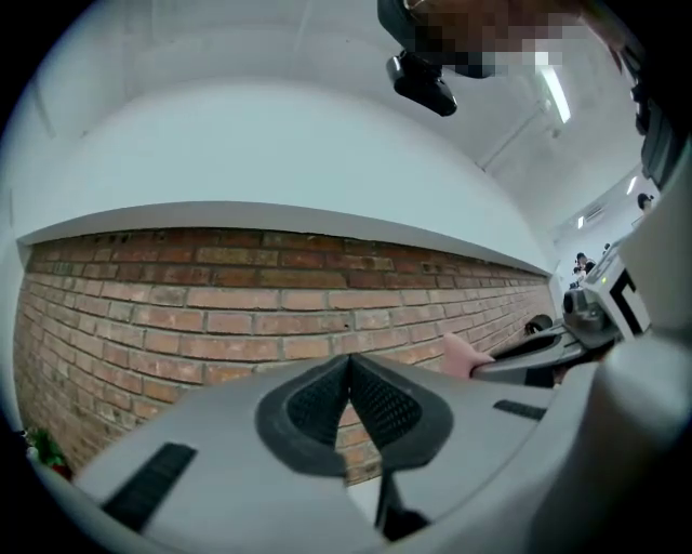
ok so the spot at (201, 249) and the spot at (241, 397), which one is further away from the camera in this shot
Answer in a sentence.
The spot at (201, 249) is the farther one.
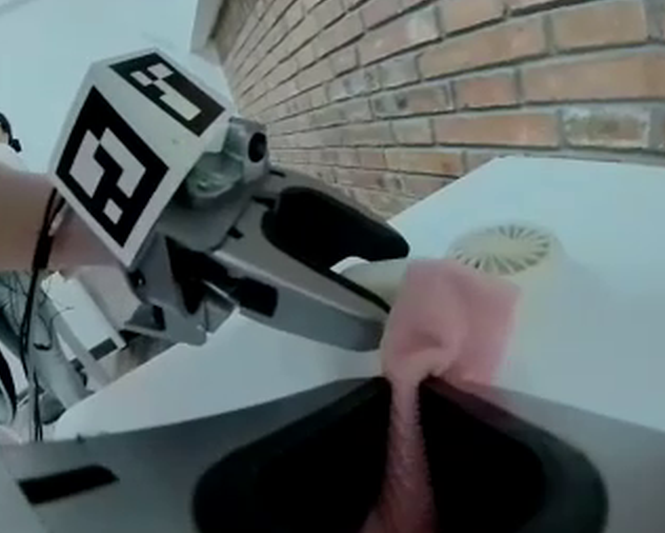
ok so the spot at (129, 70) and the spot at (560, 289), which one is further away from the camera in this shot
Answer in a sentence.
The spot at (560, 289) is the farther one.
